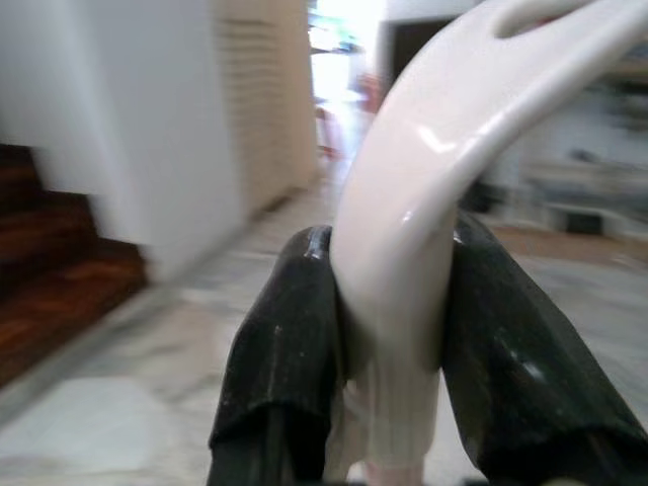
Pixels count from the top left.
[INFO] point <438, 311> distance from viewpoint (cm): 7
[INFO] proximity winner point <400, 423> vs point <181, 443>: point <400, 423>
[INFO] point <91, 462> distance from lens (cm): 90
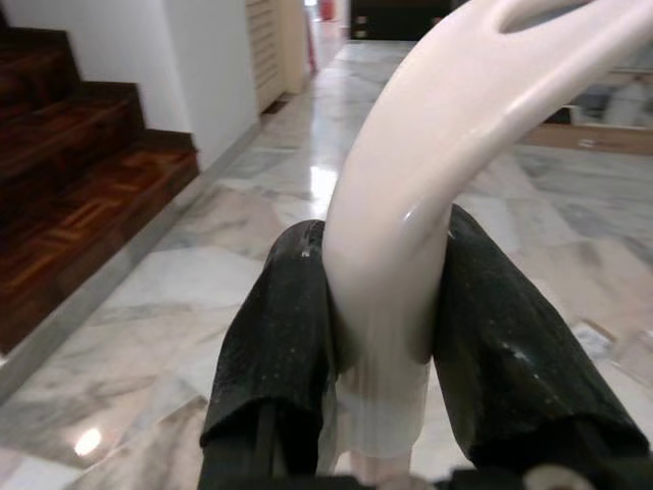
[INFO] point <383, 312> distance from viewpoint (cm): 7
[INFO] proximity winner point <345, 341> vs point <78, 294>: point <345, 341>
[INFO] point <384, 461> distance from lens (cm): 10
